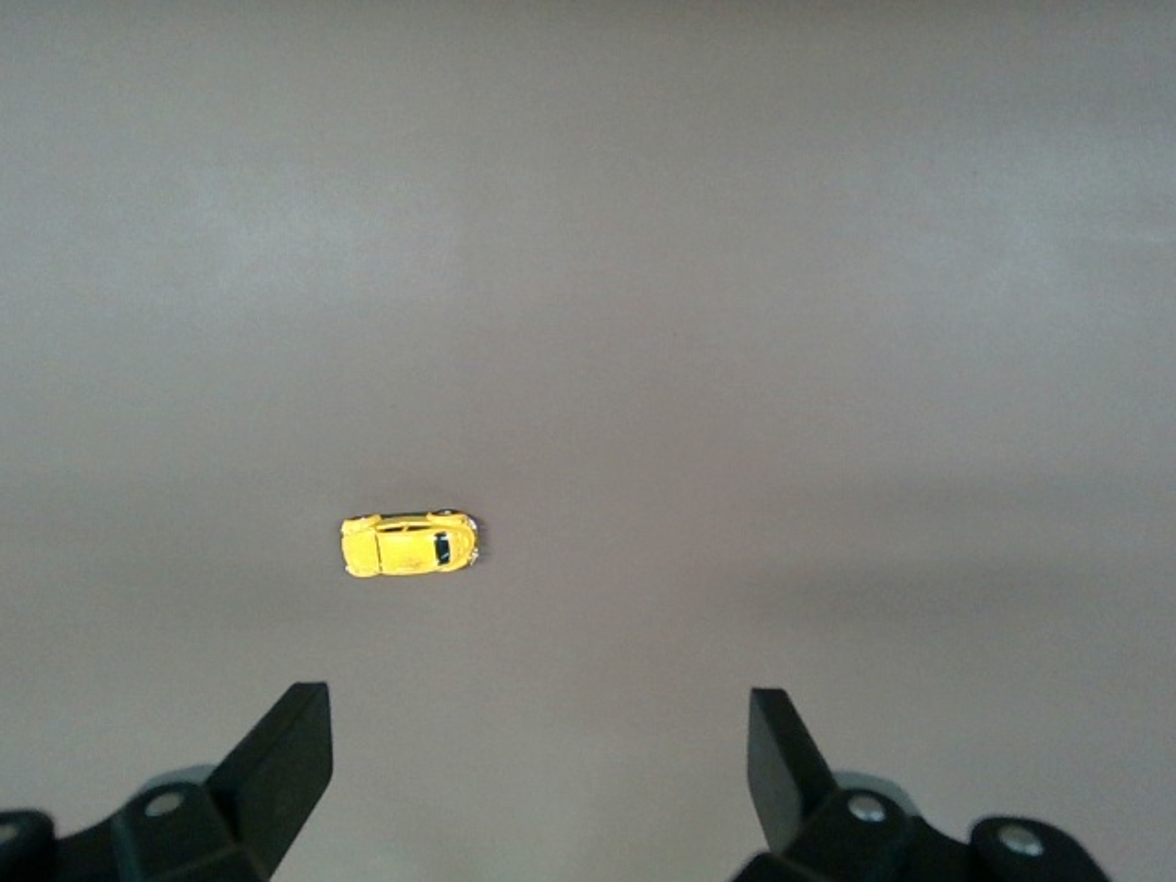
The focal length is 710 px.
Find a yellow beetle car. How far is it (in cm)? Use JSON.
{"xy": [414, 542], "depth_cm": 53.9}
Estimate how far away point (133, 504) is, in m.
0.58
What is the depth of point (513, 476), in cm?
56.2
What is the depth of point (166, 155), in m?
0.53
